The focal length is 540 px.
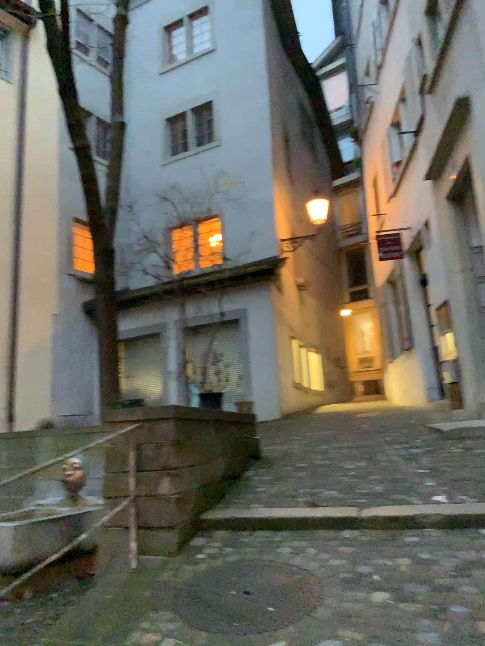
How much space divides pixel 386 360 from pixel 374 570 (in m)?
1.32

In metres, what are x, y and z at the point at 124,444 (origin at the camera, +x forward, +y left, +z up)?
(3.37, 0.74, -0.80)

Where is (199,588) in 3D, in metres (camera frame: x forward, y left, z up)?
(2.69, 0.21, -1.36)

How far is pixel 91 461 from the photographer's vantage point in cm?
340

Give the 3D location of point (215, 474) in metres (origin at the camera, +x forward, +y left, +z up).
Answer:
(3.85, 0.19, -1.14)

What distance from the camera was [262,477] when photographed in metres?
4.44

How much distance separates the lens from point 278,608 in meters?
2.44

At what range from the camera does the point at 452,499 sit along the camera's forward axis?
343 centimetres

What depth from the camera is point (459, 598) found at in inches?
94.8

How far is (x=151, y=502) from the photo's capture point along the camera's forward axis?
3416 millimetres

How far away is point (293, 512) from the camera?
11.4ft

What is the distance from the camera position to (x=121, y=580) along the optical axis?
285 centimetres

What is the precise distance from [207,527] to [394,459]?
193 centimetres

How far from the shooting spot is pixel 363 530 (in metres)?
3.22
